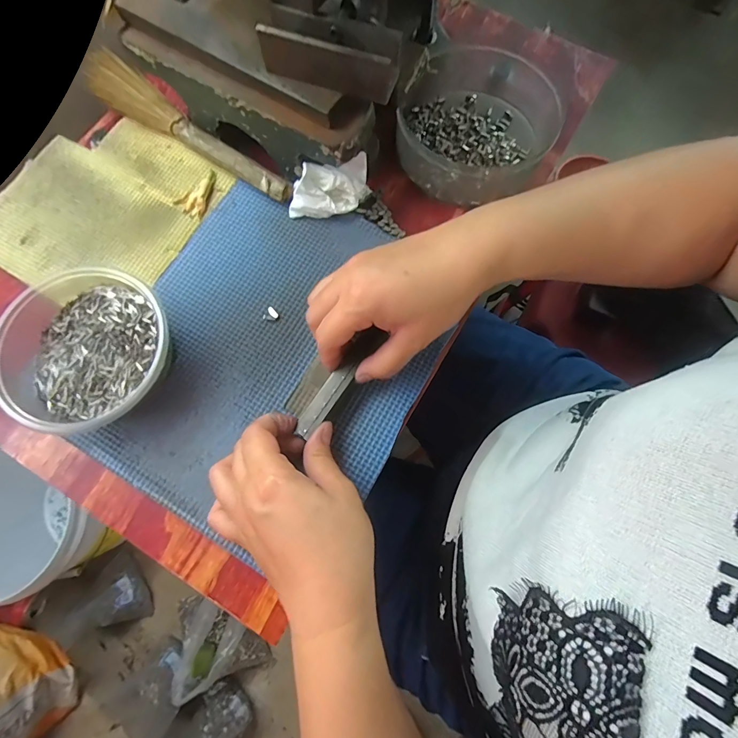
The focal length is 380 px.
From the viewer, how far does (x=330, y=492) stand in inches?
8.83

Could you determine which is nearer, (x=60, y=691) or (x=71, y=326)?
(x=71, y=326)

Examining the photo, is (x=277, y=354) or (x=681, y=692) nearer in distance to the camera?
(x=681, y=692)

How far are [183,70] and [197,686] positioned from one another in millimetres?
962

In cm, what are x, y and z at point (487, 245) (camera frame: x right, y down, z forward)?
(7.2, -7.4, 23.1)

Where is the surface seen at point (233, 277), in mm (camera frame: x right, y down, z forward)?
(-113, -76, 319)

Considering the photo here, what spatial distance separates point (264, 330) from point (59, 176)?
24.4 centimetres

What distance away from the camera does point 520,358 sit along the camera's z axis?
16.46 inches

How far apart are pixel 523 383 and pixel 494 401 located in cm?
3.8

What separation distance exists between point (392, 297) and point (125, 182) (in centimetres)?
28.7

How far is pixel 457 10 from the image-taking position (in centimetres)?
40.8

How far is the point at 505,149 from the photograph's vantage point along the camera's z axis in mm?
355

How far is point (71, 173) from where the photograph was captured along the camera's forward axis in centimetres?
34.4

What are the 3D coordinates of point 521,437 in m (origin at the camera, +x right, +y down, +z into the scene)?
(0.135, 0.060, 0.337)

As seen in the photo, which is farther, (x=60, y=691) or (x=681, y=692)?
(x=60, y=691)

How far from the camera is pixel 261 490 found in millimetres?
211

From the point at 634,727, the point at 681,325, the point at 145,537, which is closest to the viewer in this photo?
the point at 634,727

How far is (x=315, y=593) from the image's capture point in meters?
0.198

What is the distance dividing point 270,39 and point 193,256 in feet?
0.541

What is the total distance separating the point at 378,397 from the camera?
291mm

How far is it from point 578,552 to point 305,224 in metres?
0.301

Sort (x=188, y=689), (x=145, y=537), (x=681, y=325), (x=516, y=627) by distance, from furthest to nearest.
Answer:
(x=188, y=689) > (x=681, y=325) > (x=145, y=537) > (x=516, y=627)

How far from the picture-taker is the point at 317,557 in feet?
0.654
